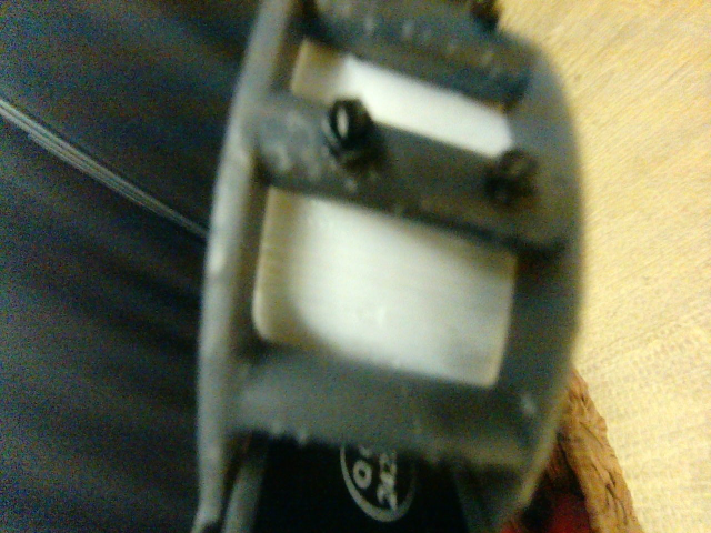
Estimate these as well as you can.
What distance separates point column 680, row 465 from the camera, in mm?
~138 millimeters
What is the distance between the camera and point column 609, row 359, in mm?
~175 millimeters
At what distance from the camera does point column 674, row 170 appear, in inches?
~7.0 inches
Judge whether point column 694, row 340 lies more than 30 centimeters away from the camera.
no
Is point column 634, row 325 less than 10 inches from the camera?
yes
